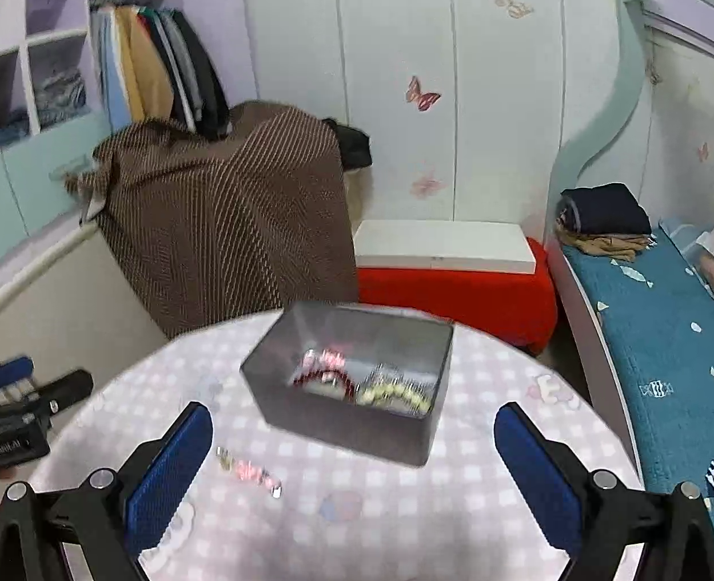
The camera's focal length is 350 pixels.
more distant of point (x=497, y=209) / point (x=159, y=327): point (x=497, y=209)
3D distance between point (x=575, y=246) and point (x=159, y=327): 134.7 cm
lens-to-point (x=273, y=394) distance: 24.6 cm
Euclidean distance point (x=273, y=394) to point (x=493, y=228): 119.8 cm
